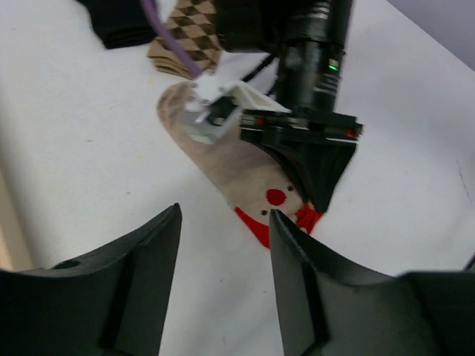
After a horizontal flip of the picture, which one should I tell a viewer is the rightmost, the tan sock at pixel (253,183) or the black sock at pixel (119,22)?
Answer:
the black sock
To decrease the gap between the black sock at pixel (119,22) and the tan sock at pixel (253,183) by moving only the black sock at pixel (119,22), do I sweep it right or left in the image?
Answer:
right
